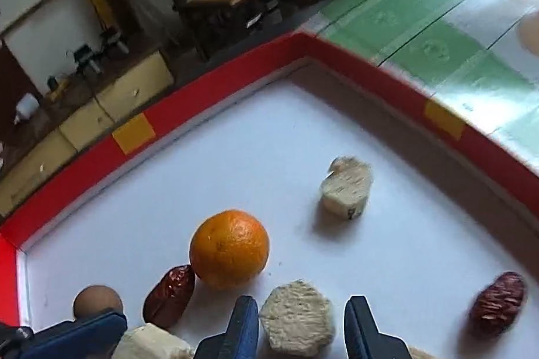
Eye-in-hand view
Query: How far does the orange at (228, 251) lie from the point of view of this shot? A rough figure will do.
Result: 5in.
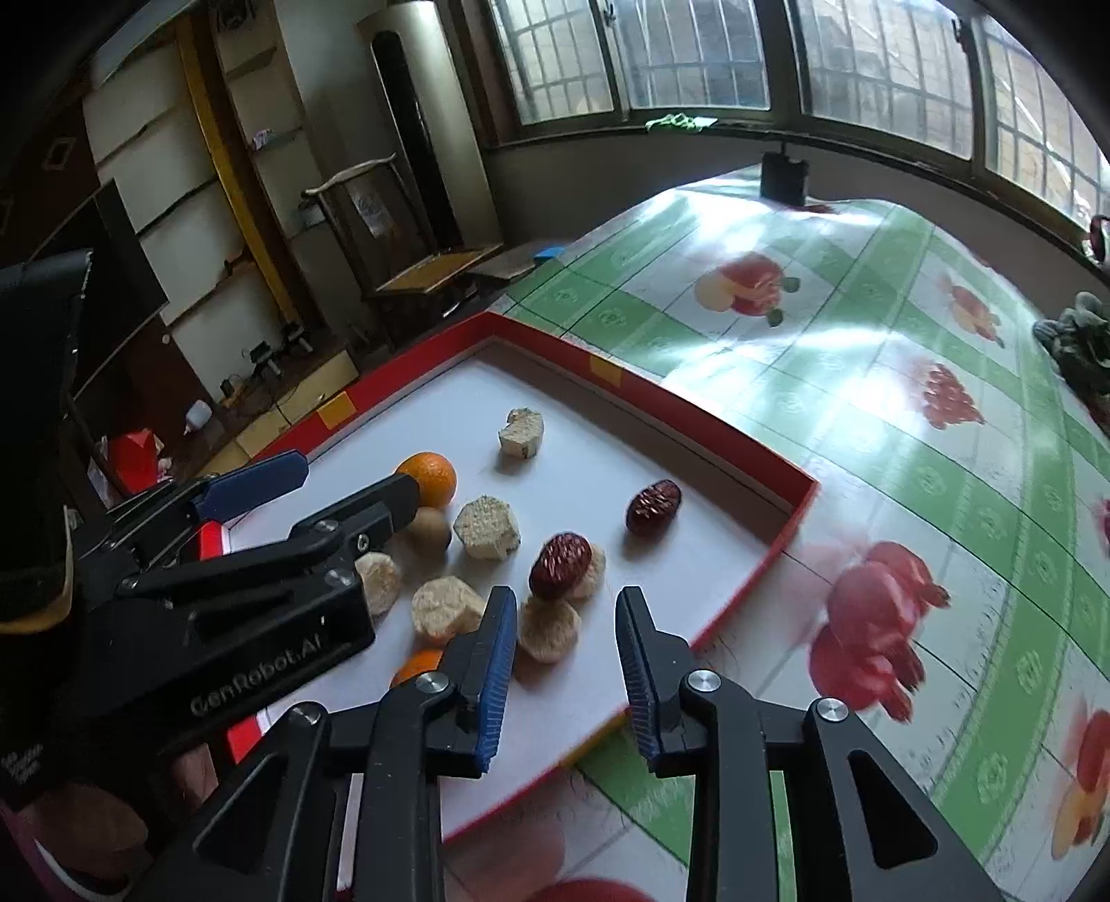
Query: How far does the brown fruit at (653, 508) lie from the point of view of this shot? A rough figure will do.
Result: 7in.
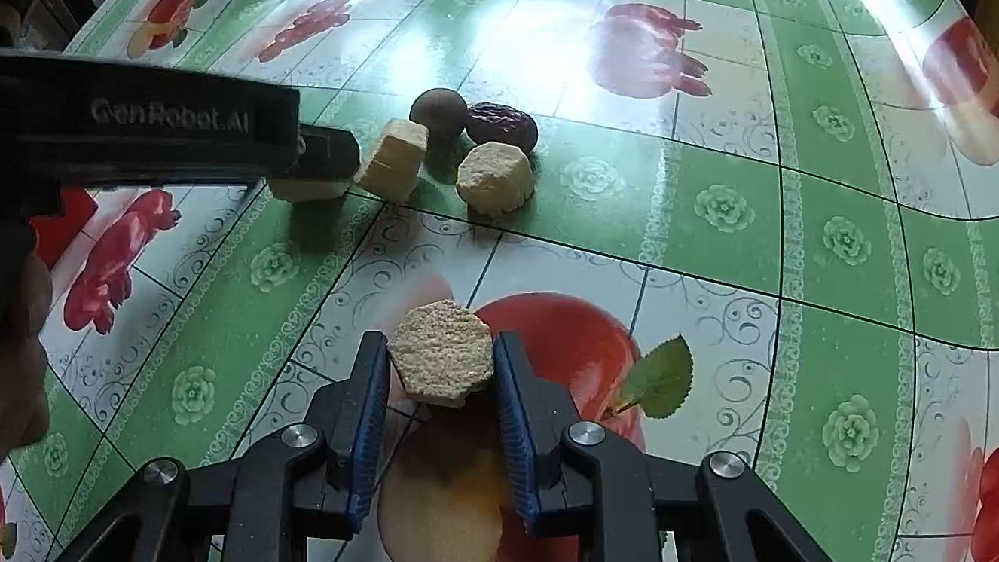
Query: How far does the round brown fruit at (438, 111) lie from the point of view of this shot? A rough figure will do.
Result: 7in.
